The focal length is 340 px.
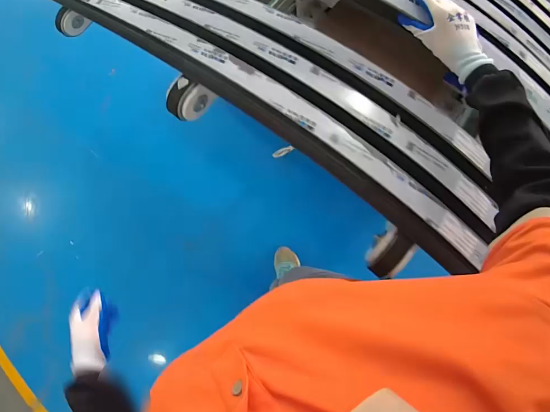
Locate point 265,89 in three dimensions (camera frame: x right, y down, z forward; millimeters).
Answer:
(-11, -188, 534)

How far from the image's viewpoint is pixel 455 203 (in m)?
0.48

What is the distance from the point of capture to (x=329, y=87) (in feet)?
1.72

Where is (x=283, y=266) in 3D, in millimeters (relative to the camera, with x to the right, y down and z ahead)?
(37, 235, 1320)

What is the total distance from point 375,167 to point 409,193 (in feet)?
0.22

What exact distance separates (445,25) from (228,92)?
371 millimetres

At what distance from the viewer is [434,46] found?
0.39m

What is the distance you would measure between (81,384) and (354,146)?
0.55 m

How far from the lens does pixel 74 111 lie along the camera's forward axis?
63.94 inches

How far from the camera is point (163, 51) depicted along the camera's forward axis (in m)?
0.58

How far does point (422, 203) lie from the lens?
1.605 feet

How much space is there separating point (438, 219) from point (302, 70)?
32.1 centimetres

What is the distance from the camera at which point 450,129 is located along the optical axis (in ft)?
1.65

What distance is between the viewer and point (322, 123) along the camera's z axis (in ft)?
1.70

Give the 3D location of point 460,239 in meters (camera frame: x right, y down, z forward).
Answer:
(0.292, 0.053, 0.472)

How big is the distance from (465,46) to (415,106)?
0.503 ft

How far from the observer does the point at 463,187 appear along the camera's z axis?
1.579 ft

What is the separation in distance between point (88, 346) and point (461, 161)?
25.25 inches
